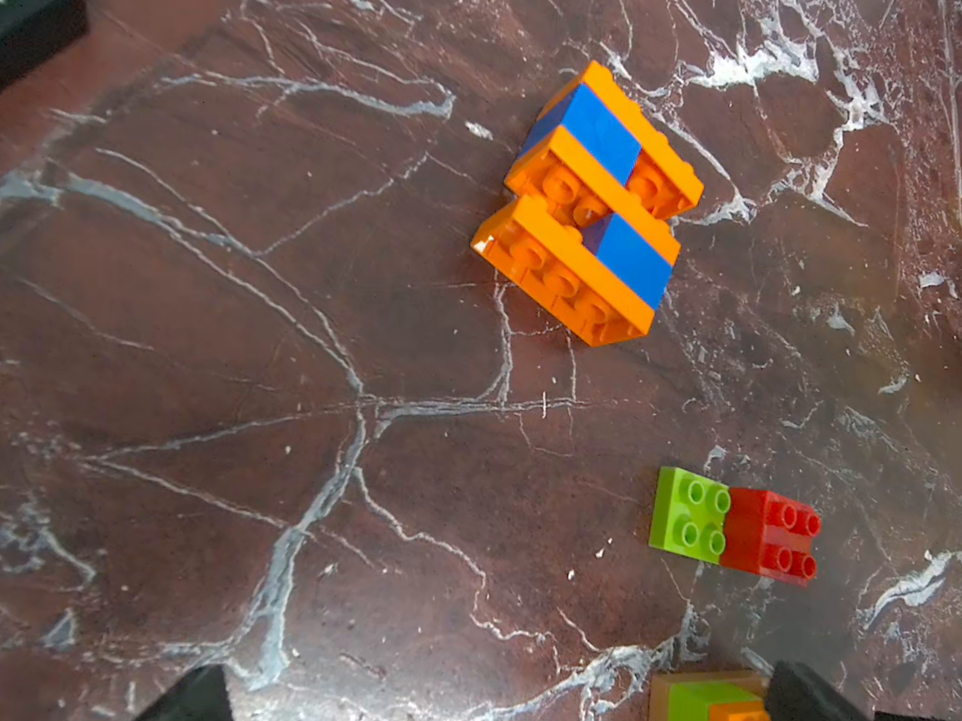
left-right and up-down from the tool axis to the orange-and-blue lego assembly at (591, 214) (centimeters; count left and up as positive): [-3.5, 4.5]
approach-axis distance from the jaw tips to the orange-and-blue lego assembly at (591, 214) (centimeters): 14.3
